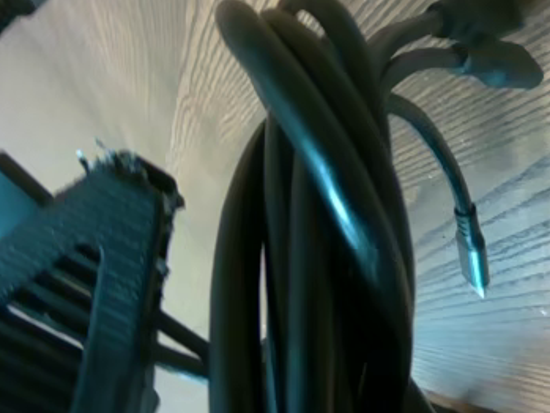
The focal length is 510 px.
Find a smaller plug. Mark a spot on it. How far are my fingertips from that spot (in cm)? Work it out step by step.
Where the fingertips would meet: pixel (336, 364), depth ≈ 9.5 cm
Smaller plug: pixel (501, 63), depth ≈ 15.2 cm
Forward = object depth - fingertip depth = 15.2 - 9.5 = 5.7 cm
Right of the fingertips ≈ 4.9 cm
Down from the fingertips ≈ -6.8 cm
Distance = √(forward² + right² + down²) = √(5.7² + 4.9² + (-6.8)²) = 10.1 cm
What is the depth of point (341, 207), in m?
0.071
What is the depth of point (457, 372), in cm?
37.4
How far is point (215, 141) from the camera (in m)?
0.451
